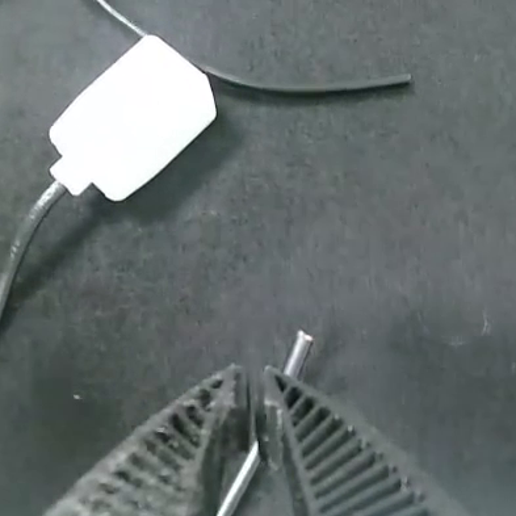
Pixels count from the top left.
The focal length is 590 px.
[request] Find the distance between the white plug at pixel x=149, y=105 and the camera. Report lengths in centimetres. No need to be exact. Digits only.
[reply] 19
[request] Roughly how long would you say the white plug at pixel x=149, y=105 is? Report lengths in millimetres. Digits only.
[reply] 56
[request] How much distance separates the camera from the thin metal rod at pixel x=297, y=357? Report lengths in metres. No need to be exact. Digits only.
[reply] 0.18
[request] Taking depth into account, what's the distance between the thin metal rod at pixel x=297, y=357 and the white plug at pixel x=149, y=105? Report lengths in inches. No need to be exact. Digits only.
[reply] 4
